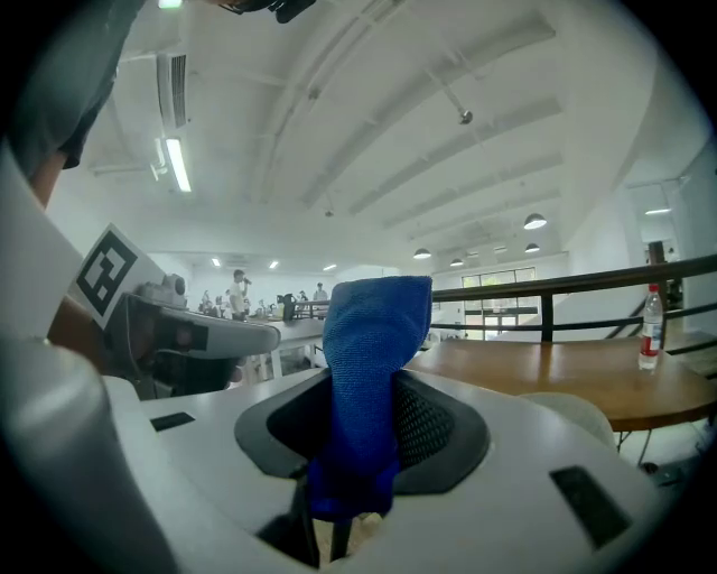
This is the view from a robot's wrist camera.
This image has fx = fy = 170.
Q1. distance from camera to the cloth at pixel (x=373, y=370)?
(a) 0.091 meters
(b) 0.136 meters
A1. (a)

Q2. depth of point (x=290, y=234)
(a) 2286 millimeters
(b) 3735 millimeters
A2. (b)

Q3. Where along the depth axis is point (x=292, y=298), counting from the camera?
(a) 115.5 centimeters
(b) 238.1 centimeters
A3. (b)

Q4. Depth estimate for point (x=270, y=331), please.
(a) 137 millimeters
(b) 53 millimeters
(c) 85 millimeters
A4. (a)

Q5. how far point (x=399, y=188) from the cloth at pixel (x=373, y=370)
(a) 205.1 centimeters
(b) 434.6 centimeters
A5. (b)

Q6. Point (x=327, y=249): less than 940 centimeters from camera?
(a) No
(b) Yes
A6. (b)

